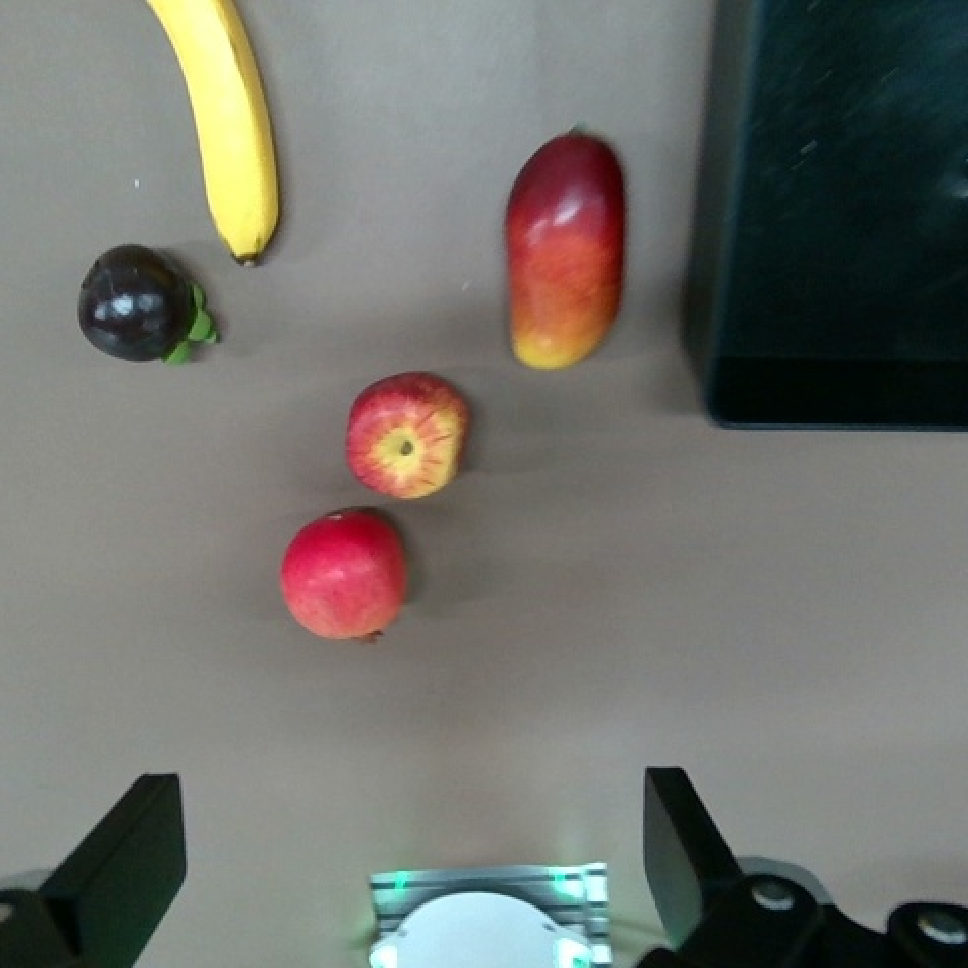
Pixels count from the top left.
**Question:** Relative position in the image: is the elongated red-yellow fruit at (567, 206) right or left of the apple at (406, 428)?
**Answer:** right

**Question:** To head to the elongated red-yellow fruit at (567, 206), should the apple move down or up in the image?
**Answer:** up

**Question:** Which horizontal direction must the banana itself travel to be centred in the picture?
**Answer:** right

